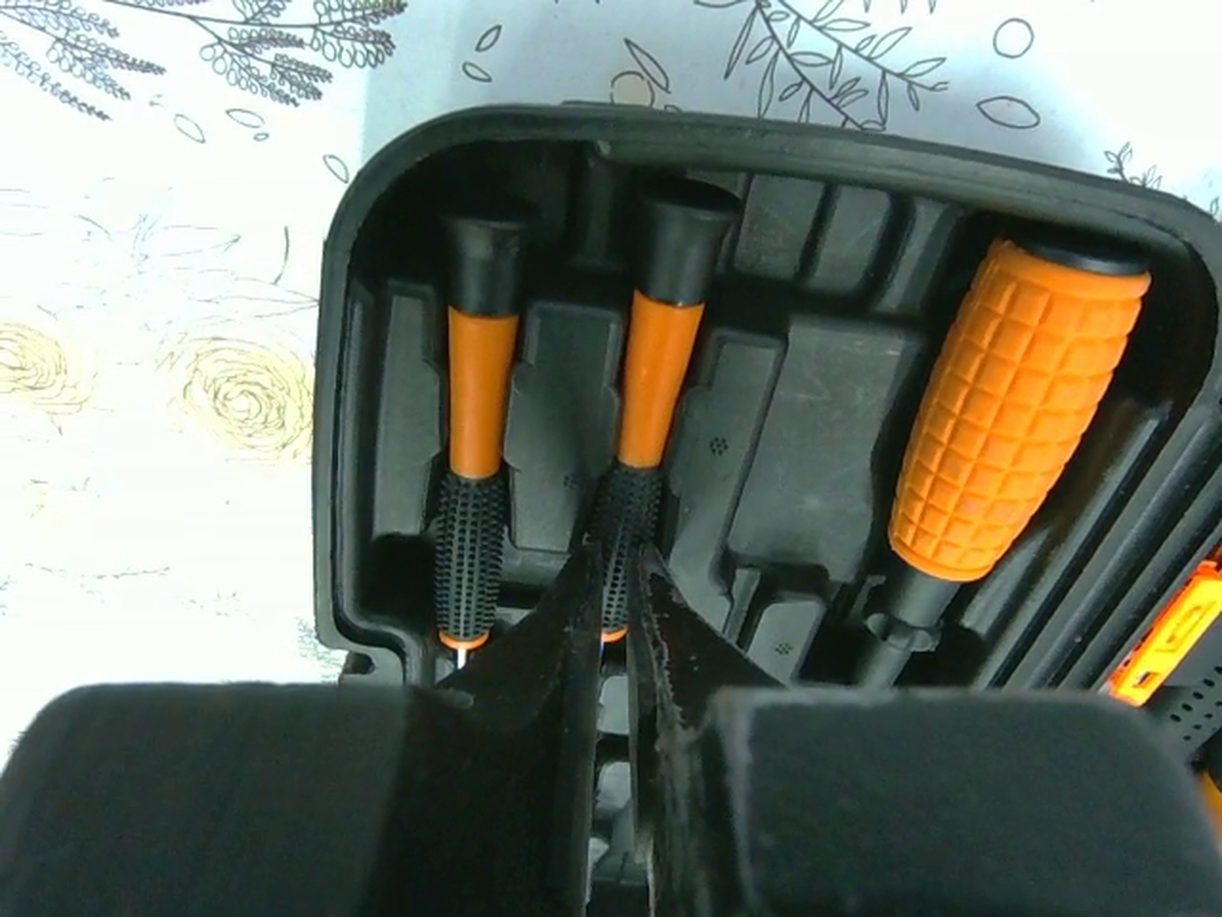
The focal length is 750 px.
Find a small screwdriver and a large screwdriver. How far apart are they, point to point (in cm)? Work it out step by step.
Small screwdriver: at (485, 234), depth ≈ 11.0 cm
Large screwdriver: at (1037, 339), depth ≈ 11.5 cm
Difference across the image ≈ 8.6 cm
Depth difference = 11.5 - 11.0 = 0.5 cm
Distance = √(difference across the image² + depth difference²) = √(8.6² + 0.5²) = 8.6 cm
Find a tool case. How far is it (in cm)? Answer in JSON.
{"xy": [863, 234], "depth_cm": 12.4}
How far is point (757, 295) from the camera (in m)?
0.128
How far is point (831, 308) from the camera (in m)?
0.129
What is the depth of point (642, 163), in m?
0.102
